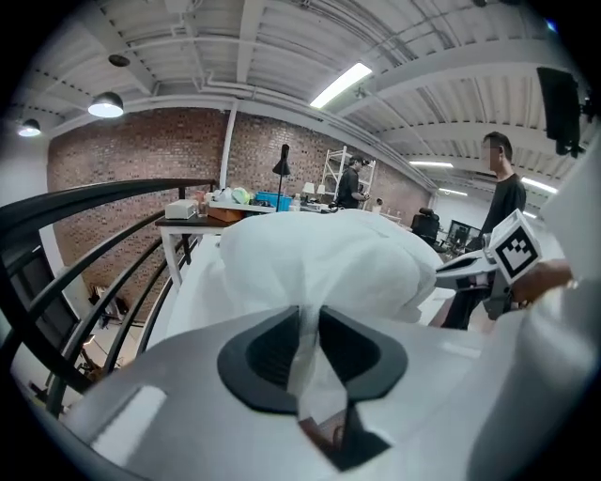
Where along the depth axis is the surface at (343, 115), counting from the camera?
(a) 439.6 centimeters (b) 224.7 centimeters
b
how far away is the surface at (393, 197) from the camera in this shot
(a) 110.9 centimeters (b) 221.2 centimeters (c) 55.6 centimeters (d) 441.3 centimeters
d
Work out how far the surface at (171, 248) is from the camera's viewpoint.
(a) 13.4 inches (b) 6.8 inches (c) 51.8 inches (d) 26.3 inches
d
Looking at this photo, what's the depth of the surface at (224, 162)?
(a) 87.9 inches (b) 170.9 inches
a
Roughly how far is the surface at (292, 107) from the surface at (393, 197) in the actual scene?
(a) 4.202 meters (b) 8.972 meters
a
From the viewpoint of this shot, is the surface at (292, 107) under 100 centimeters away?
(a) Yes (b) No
b
